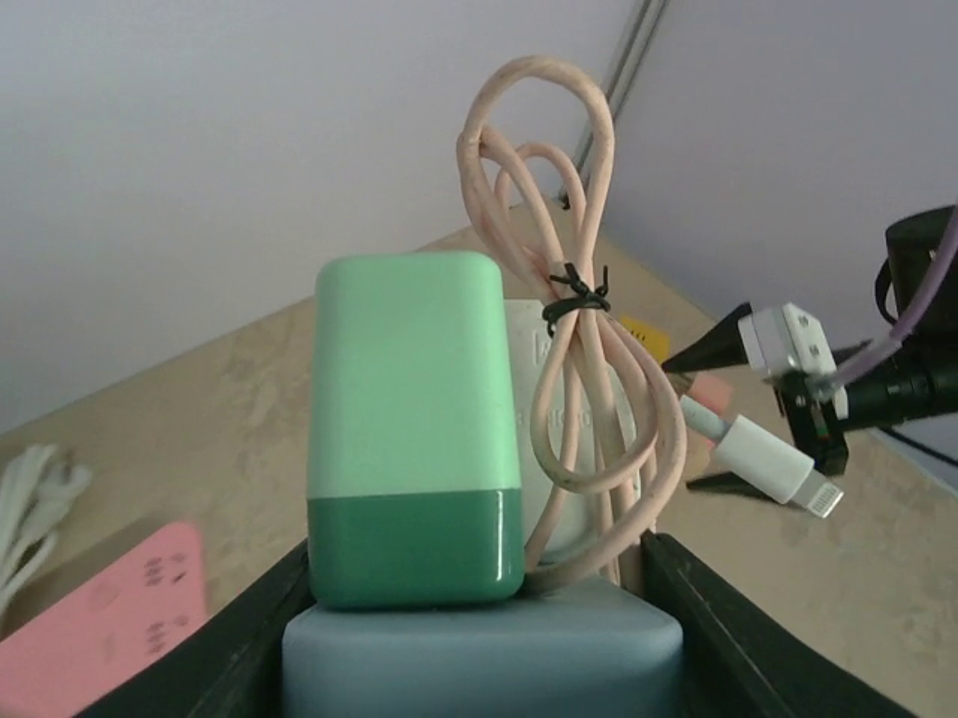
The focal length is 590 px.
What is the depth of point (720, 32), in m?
0.666
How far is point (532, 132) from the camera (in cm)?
71.4
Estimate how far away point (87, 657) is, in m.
0.331
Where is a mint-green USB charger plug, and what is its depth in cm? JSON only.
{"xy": [413, 492], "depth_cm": 7.1}
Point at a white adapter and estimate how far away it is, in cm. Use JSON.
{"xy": [530, 343], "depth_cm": 11.2}
